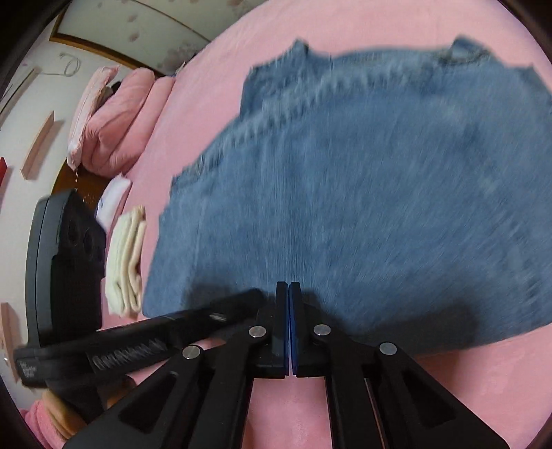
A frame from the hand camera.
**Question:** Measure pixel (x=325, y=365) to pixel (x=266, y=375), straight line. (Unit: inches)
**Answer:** 0.9 in

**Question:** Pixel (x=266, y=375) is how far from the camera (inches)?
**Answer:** 2.6 in

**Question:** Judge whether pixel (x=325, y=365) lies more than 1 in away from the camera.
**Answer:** yes

